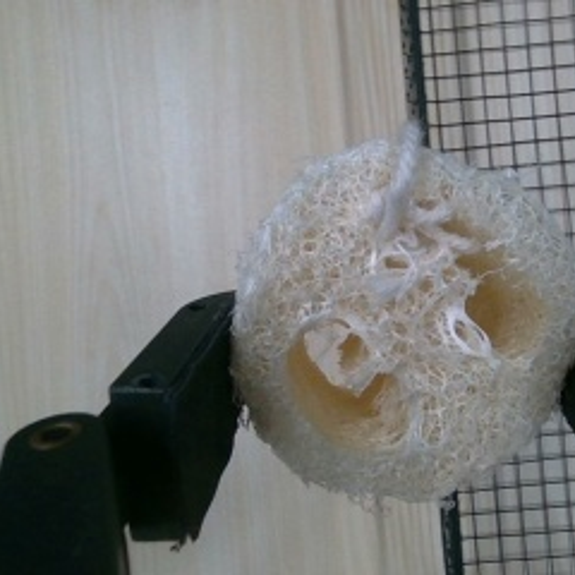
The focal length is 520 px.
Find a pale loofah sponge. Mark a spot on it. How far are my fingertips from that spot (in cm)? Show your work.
Where the fingertips would meet: pixel (392, 327), depth ~ 11.2 cm
Pale loofah sponge: pixel (413, 305), depth ~ 7.3 cm
Forward = object depth - fingertip depth = 7.3 - 11.2 = -3.9 cm
Right of the fingertips ~ 0.0 cm
Down from the fingertips ~ -0.6 cm
Straight-line distance = sqrt(forward**2 + right**2 + down**2) = sqrt((-3.9)**2 + 0.0**2 + (-0.6)**2) = 3.9 cm
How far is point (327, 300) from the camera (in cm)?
7.1
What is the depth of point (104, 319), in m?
0.286
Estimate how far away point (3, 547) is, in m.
0.048
